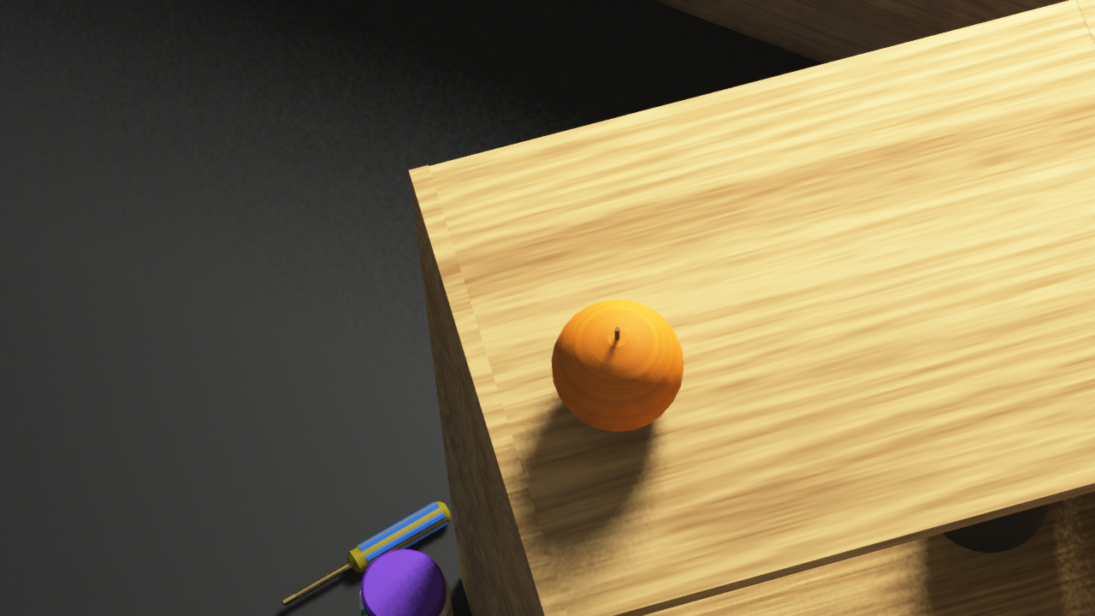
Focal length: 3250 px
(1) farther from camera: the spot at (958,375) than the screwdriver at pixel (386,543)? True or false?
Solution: false
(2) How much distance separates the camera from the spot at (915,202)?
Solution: Maybe 174 cm.
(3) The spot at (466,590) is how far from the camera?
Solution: Its depth is about 224 cm.
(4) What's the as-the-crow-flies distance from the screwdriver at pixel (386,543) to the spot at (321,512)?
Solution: approx 6 cm
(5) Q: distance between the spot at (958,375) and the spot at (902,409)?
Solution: About 4 cm apart.
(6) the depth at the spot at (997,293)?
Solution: Around 171 cm.
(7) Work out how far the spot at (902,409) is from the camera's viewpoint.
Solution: Around 169 cm.
